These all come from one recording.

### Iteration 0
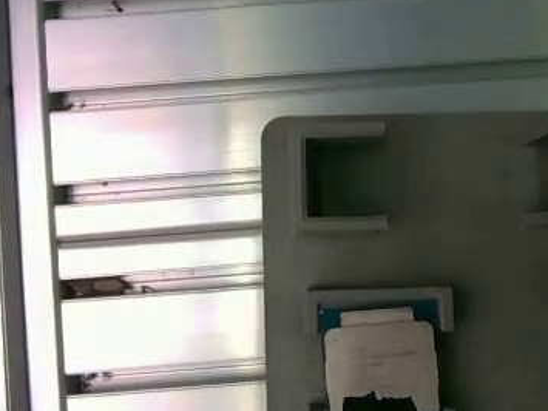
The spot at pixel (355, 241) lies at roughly 25.0 centimetres from the camera.

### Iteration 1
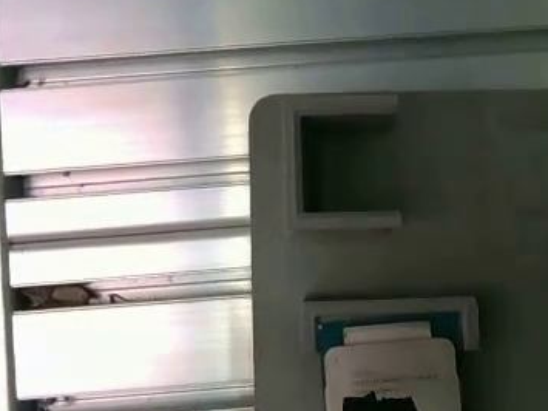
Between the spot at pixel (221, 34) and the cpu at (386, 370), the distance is 13.0 centimetres.
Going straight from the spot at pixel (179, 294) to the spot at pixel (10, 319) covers 6.1 centimetres.
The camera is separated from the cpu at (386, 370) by 19.5 centimetres.

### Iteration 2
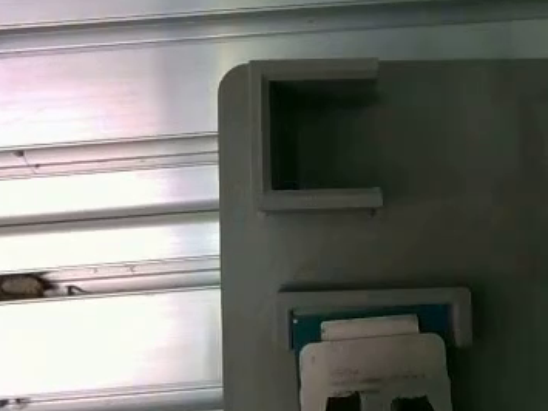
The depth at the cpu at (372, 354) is 17.5 centimetres.
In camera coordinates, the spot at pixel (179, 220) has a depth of 20.2 centimetres.
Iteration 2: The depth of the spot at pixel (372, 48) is 19.7 centimetres.
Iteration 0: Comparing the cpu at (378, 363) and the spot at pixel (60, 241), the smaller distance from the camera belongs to the cpu at (378, 363).
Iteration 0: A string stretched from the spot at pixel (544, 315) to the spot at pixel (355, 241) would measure 8.4 centimetres.
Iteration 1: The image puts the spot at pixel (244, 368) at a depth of 22.0 centimetres.
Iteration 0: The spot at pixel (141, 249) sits 26.5 centimetres from the camera.
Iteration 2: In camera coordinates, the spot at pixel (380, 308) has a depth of 17.8 centimetres.
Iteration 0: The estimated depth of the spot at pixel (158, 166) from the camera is 26.4 centimetres.
